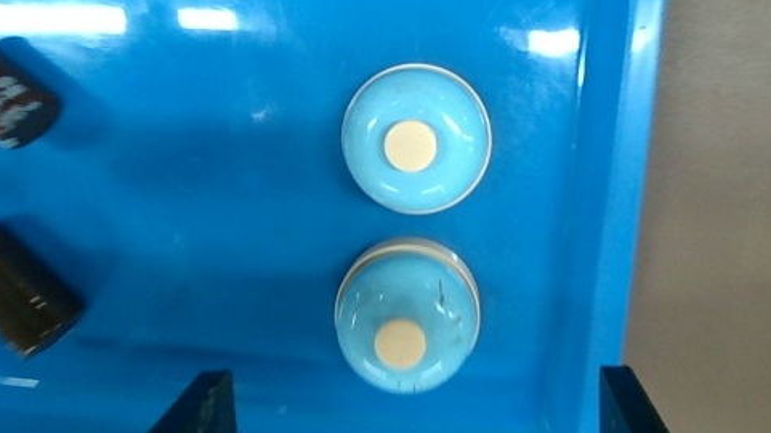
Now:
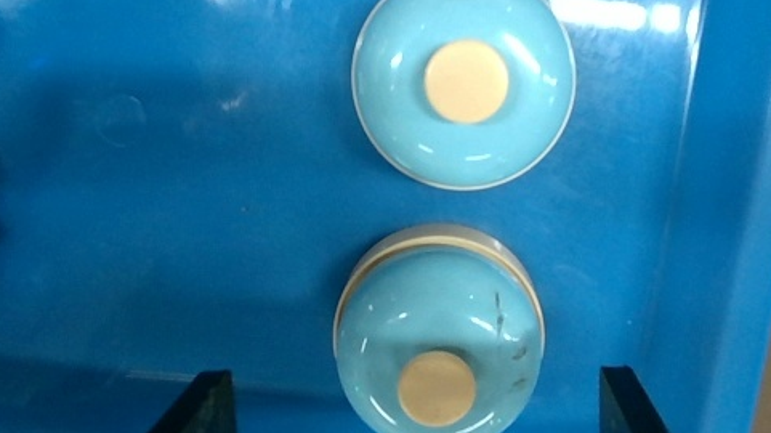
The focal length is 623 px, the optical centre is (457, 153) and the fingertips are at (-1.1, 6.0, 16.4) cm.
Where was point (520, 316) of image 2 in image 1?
[456, 296]
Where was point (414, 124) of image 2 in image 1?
[380, 172]
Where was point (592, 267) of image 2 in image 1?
[514, 264]
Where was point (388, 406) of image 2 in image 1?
[370, 357]
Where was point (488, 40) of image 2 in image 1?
[423, 119]
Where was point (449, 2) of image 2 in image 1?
[400, 94]
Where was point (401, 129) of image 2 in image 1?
[373, 175]
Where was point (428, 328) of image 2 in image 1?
[395, 305]
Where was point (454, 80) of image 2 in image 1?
[402, 145]
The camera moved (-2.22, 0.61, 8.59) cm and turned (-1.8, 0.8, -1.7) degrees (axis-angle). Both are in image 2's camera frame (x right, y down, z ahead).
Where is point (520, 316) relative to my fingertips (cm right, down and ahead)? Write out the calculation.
In image 1: (456, 296)
Lens distortion: small
With the camera's turn undone = (456, 296) rotated by (1.8, -0.8, 1.7) degrees = (443, 275)
Disparity in x = 443 - 520 = -77 px
Pixels from centre = 443 - 457 = -14 px
Depth = (focal length * move right - pixels from centre * move ahead) / disparity = (623 * (-2.22) - (-14) * 8.59) / (-77) = (-1383.06 - (-120.26)) / (-77) = -1262.8 / (-77) = 16.4 cm
Right of the camera = (x - centre x) * depth / focal length = (520 - 457) * 16.4 / 623 = 1.7 cm
Down from the camera = (y - centre y) * depth / focal length = (316 - 153) * 16.4 / 623 = 4.3 cm
Offset = (right, down, depth) - fingertips = (1.7, 4.3, 16.4) - (-1.1, 6.0, 16.4) = (2.8, -1.7, 0.0) cm
Between the fingers? maybe
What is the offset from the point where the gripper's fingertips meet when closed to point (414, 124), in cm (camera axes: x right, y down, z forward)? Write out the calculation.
In image 1: (380, 172)
Lens distortion: small
With the camera's turn undone = (380, 172) rotated by (1.8, -0.8, 1.7) degrees = (371, 150)
Disparity in x = 371 - 414 = -43 px
Pixels from centre = 371 - 457 = -86 px
Depth = (focal length * move right - pixels from centre * move ahead) / disparity = (623 * (-2.22) - (-86) * 8.59) / (-43) = (-1383.06 - (-738.74)) / (-43) = -644.32 / (-43) = 15.0 cm
Right of the camera = (x - centre x) * depth / focal length = (414 - 457) * 15.0 / 623 = -1.0 cm
Down from the camera = (y - centre y) * depth / focal length = (124 - 153) * 15.0 / 623 = -0.7 cm
Offset = (right, down, depth) - fingertips = (-1.0, -0.7, 15.0) - (-1.1, 6.0, 16.4) = (0.1, -6.7, -1.4) cm
Between the fingers? no
